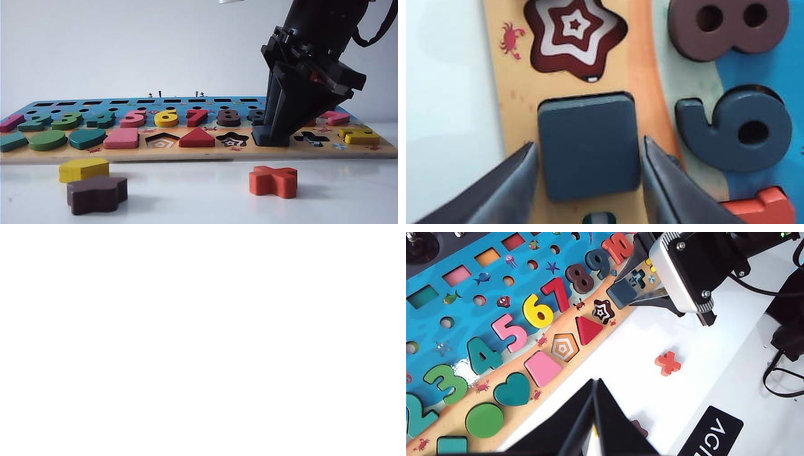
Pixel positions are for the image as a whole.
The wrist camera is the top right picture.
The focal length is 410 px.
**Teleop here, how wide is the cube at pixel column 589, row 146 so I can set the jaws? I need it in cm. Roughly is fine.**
3 cm

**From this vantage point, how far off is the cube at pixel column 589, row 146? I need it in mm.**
127 mm

